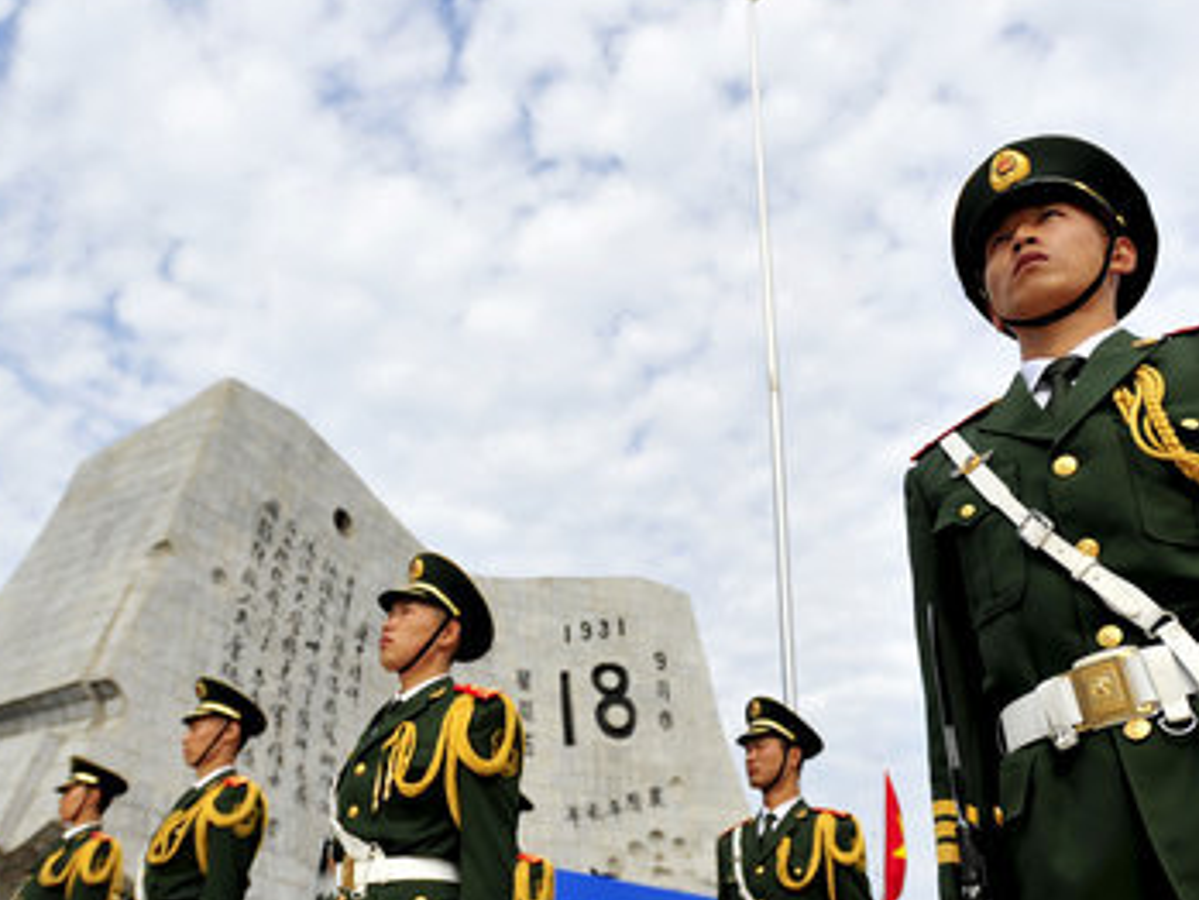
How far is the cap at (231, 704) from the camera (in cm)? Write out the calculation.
Endpoints: (193, 698), (267, 718)
Real size ~ 26.8 cm
Size in pixels = sqrt((267 - 193)**2 + (718 - 698)**2) = 77 px
Focal length ~ 970 px
Distance from the camera = focal length * real size / size in pixels = 970 * 26.8 / 77 = 337.6 cm
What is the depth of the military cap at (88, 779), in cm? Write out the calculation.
Endpoints: (66, 770), (127, 792)
Real size ~ 29.8 cm
Size in pixels = sqrt((127 - 66)**2 + (792 - 770)**2) = 65 px
Distance from the camera = focal length * real size / size in pixels = 970 * 29.8 / 65 = 444.7 cm
